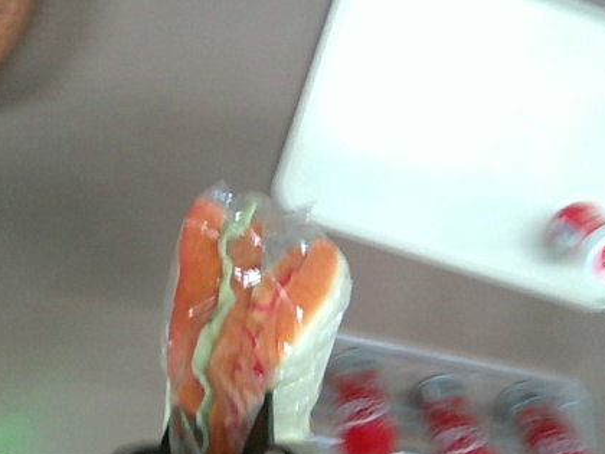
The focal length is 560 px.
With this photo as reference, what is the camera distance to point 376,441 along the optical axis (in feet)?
1.631

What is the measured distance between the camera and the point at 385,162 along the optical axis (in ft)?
1.752

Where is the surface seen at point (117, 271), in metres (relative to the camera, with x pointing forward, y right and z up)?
(0.580, -0.192, -0.046)

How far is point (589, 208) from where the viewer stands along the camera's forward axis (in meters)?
0.542

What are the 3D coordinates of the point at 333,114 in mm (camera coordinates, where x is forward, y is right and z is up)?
(518, 29, 105)

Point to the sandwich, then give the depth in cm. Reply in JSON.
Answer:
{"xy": [249, 329], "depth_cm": 14.8}

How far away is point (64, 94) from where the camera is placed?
0.516 meters

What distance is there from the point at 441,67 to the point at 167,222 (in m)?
0.303

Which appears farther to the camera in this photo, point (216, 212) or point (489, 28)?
point (489, 28)

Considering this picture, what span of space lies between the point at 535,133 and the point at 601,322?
221 mm

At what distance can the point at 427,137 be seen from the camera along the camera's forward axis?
1.724 ft

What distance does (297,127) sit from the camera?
523 millimetres

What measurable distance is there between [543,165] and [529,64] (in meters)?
0.098

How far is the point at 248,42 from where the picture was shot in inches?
19.64

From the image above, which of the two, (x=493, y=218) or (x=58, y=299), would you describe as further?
(x=58, y=299)

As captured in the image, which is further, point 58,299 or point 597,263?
point 58,299

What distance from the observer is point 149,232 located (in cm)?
56.4

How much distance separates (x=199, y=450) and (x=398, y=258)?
46.0 cm
